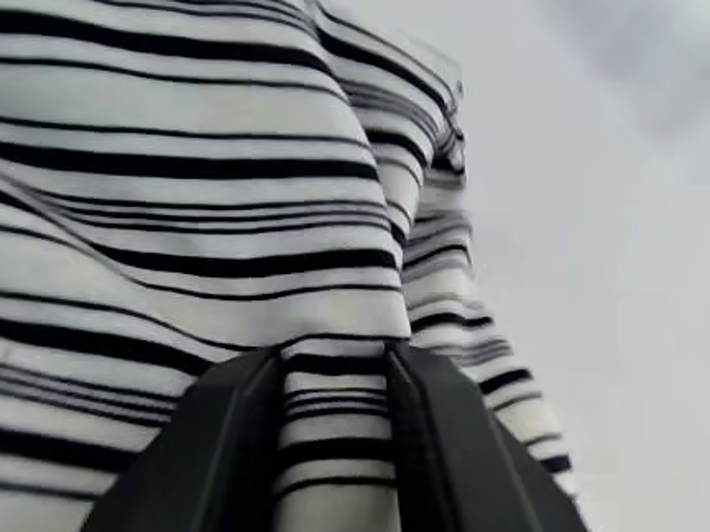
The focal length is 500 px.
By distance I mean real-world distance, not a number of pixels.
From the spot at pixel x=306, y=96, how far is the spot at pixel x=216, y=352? 6.1 cm
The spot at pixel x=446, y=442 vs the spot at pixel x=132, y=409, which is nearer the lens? The spot at pixel x=446, y=442
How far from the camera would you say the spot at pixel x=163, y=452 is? 6.5 cm
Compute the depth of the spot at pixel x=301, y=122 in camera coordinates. 11.4 cm
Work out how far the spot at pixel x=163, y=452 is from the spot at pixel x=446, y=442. 3.7 cm
